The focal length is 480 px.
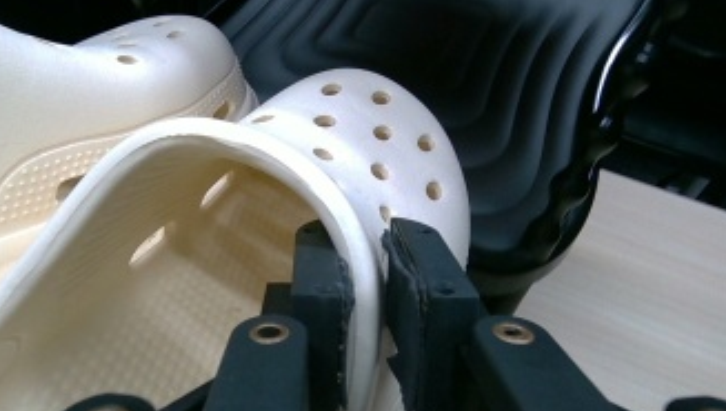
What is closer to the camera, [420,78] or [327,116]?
[327,116]

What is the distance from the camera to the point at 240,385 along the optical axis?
0.058 metres

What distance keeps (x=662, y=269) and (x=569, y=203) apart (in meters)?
0.273

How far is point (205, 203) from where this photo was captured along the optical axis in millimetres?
176

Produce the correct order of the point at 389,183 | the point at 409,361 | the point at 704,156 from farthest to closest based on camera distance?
the point at 704,156
the point at 389,183
the point at 409,361

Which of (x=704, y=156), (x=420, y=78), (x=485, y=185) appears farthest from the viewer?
(x=704, y=156)

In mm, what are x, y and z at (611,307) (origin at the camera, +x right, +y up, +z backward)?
(192, -80, -387)

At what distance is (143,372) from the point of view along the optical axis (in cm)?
15.4

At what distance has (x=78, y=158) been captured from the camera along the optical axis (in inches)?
4.72

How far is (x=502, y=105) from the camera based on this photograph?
1.025ft

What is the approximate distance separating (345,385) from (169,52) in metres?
0.141

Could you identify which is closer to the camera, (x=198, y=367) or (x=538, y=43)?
(x=198, y=367)

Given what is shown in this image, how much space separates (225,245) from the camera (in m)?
0.182

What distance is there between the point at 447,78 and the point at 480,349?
28.4cm

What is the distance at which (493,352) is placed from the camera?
67mm

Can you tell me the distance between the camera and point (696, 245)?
47.8 cm

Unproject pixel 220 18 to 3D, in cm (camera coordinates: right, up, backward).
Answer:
(-10.2, 13.4, -34.3)

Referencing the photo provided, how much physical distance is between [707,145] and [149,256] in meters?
1.392

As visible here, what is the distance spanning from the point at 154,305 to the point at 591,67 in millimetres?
292

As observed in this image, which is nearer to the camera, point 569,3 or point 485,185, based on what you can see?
point 485,185

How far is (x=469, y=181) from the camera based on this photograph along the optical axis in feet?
0.922

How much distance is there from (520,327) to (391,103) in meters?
0.118

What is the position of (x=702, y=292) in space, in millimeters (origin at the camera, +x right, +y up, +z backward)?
(282, -73, -423)
